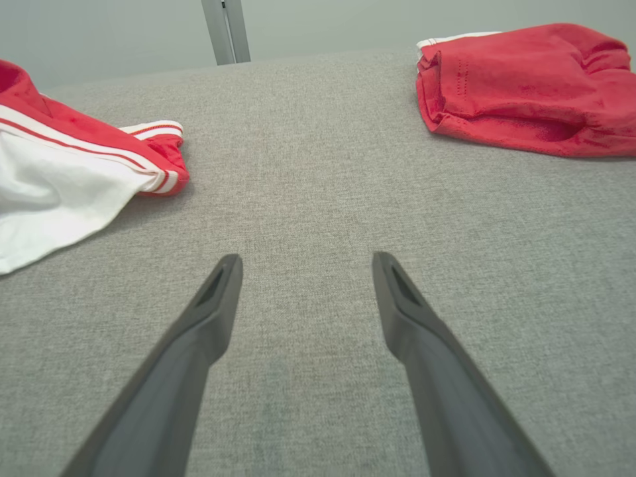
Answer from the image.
1. I want to know how far the spot at (619, 462) is from the camera.
about 12.5 cm
2. I need to know which is nearer the camera, the spot at (531, 157) or the spot at (383, 246).
the spot at (383, 246)
3. Which of these two is further from the camera: the spot at (42, 444), the spot at (211, 47)?
the spot at (211, 47)
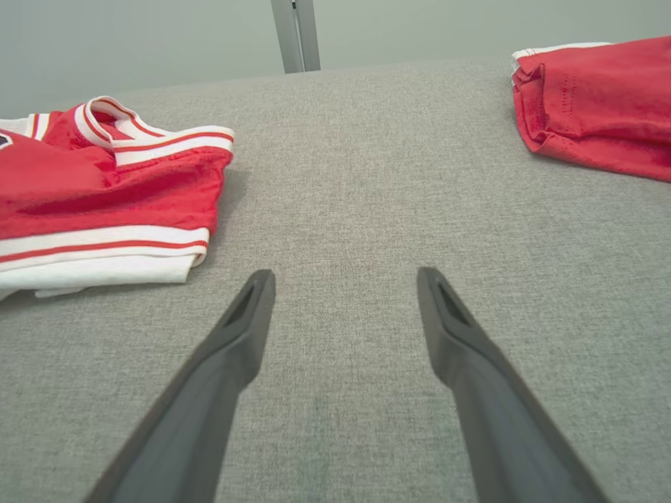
4. I want to know how far the spot at (423, 415) is from the camera.
about 14.2 cm
5. I need to know which is nearer the camera, the spot at (100, 238) or the spot at (153, 387).
the spot at (153, 387)
6. Which of these two is further from the camera: the spot at (255, 82), the spot at (302, 347)?
the spot at (255, 82)
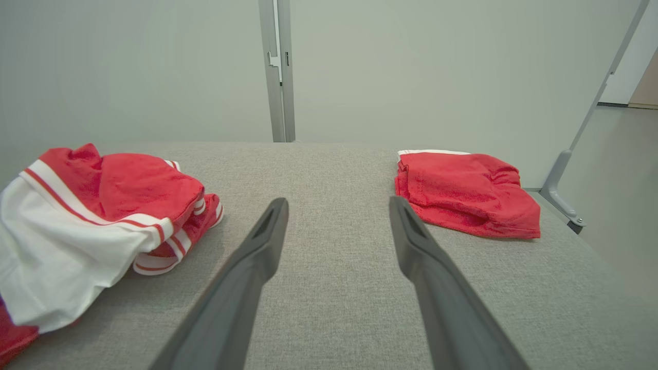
7. I want to know how far the spot at (136, 232) is from the camera.
about 17.4 cm
8. I need to know which is nearer the camera, the spot at (421, 98) or the spot at (60, 192).
the spot at (60, 192)
9. Which of these two is further from the camera: the spot at (367, 274), the spot at (288, 58)?
the spot at (288, 58)
